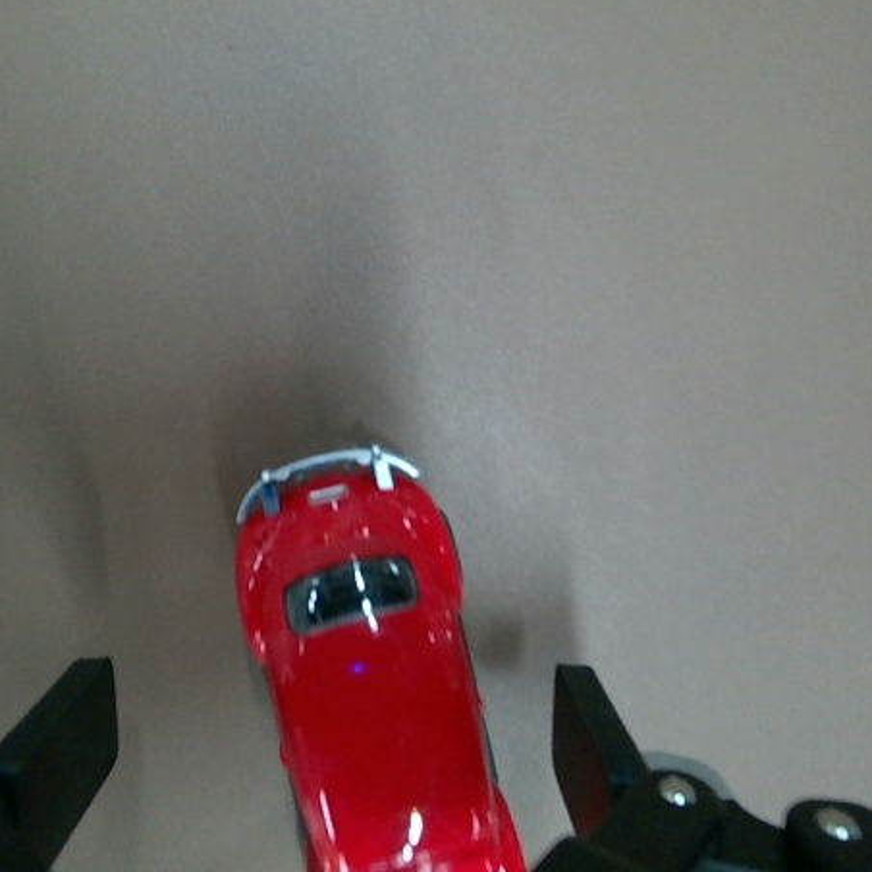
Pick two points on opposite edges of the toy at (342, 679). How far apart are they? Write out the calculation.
True size ≈ 3.8 cm
Endpoints: (272, 695), (468, 652)
Size in pixels = sqrt((468 - 272)^2 + (695 - 652)^2) = 201 px
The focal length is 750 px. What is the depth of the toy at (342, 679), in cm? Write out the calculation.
Distance from the camera = focal length * true size / size in pixels = 750 * 3.8 / 201 = 14.2 cm
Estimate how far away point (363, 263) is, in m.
0.169
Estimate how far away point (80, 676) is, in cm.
13.9
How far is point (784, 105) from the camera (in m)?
0.181
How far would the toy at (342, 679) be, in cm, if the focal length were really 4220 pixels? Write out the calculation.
Distance from the camera = focal length * true size / size in pixels = 4220 * 3.8 / 201 = 79.8 cm
